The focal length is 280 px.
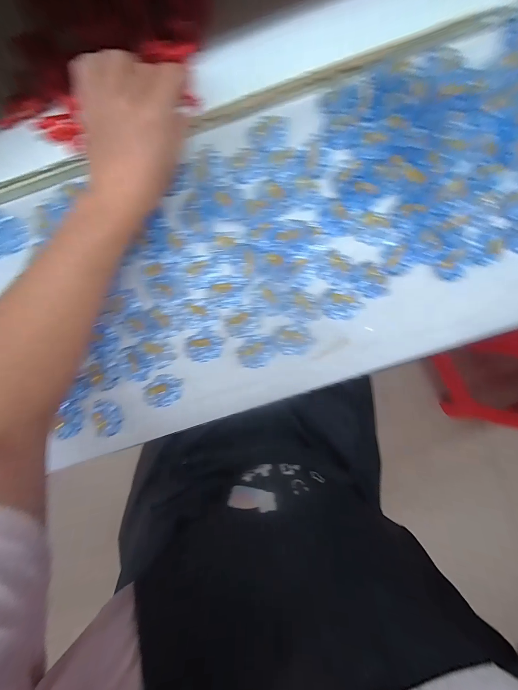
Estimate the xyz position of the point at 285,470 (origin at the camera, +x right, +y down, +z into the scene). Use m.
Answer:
(0.027, 0.128, 0.286)

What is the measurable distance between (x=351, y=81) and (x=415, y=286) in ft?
0.650

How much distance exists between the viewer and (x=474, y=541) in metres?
0.531

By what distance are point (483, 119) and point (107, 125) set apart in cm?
32.2

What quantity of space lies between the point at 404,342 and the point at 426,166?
0.160m

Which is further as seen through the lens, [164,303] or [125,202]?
[164,303]

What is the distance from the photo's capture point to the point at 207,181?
0.274 metres

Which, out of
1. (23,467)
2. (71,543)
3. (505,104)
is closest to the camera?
(23,467)

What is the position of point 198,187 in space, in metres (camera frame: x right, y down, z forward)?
(-0.059, -0.153, 0.272)

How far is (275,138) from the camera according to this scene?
270mm

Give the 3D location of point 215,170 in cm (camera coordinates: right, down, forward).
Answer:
(-4.2, -17.1, 27.4)

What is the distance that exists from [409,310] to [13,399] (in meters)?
0.346

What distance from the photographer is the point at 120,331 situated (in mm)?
288

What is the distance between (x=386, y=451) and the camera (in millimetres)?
1038

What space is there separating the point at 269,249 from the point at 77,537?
15.68 inches

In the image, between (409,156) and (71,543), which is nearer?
(409,156)

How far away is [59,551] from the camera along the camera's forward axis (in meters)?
0.315

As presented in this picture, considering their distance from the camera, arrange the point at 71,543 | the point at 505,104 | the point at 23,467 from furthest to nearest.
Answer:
the point at 71,543 → the point at 505,104 → the point at 23,467

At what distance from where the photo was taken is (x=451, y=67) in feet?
0.839

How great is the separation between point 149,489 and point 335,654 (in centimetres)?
24.6

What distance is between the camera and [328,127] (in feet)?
0.873

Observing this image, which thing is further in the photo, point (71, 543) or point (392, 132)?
point (71, 543)

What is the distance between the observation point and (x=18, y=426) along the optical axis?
21.1 centimetres
